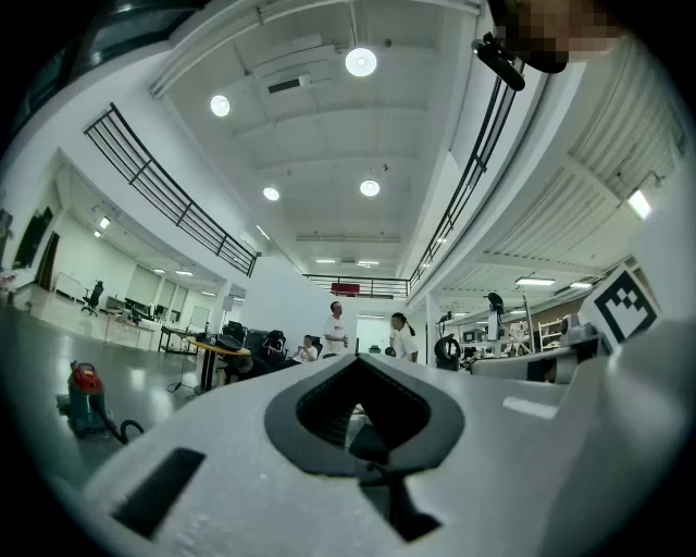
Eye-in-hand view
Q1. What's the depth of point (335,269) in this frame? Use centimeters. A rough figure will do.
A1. 997 cm

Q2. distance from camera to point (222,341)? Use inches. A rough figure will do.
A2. 71 in

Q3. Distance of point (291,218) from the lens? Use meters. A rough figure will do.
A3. 6.94 m

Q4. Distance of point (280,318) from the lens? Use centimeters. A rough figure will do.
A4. 456 cm

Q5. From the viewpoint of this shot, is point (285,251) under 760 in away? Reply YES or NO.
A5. YES

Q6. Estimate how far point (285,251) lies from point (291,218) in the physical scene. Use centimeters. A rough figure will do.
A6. 174 cm

